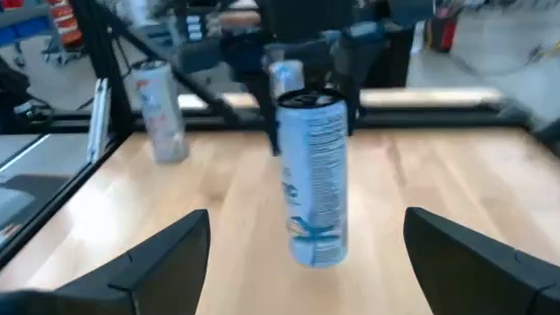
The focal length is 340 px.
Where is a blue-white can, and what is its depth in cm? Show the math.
Location: (316, 179)
Edges: (283, 178), (347, 176)
Span in the image = √((347 − 283)² + (178 − 176)²) = 64 px
Real span ≈ 5.1 cm
Depth = focal length × real span / span in the image = 340 × 5.1 / 64 = 27.1 cm
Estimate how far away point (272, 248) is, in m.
0.378
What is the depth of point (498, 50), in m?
3.413
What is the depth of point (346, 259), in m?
0.357
